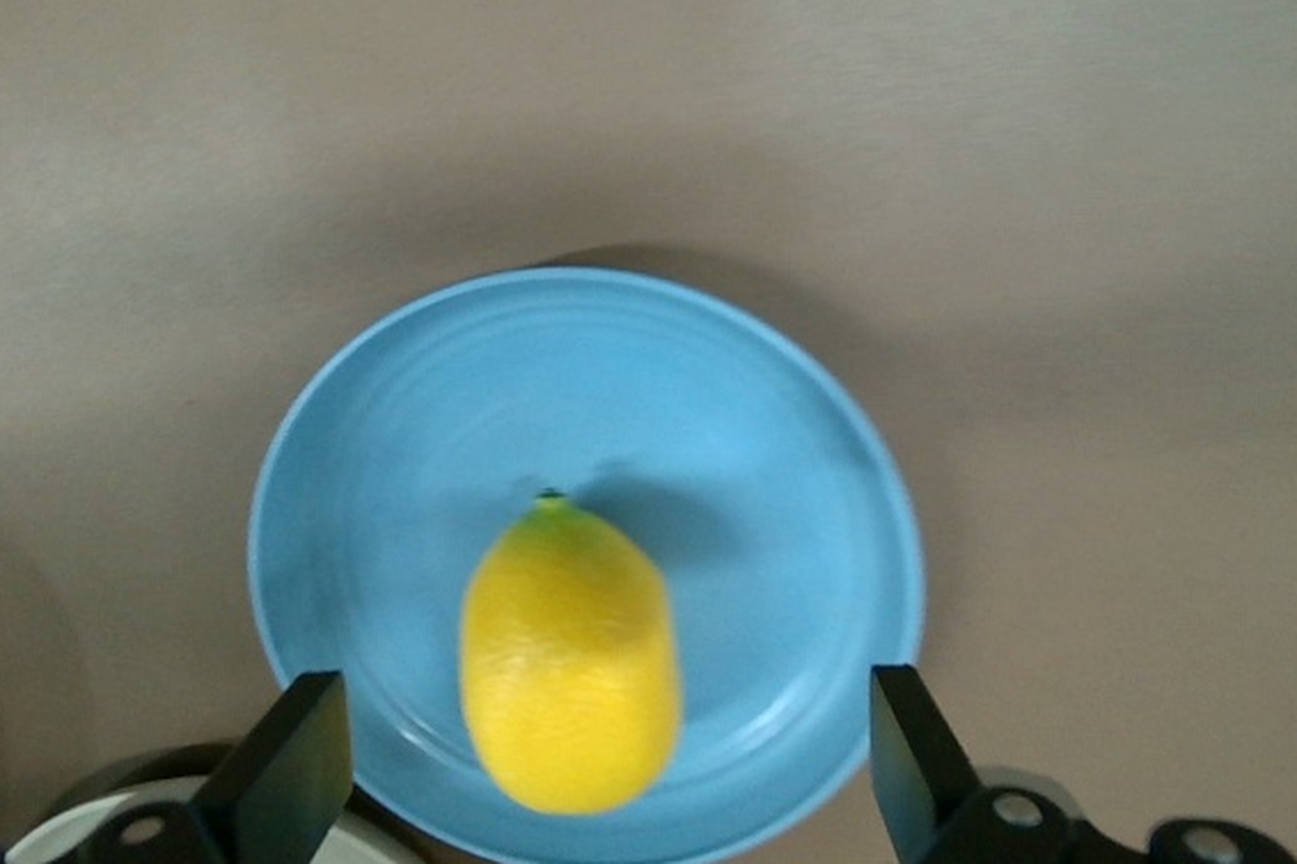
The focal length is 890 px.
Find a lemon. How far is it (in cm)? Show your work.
Location: (569, 668)
Edges: (571, 505), (571, 812)
Size in the image = 812 − 505 = 307 px
True size ≈ 8.1 cm
Distance from the camera = focal length × true size ÷ size in the image = 890 × 8.1 ÷ 307 = 23.5 cm
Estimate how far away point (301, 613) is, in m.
0.273
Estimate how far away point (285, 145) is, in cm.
26.0
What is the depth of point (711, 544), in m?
0.274
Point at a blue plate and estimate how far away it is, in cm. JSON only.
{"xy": [631, 393], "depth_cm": 26.3}
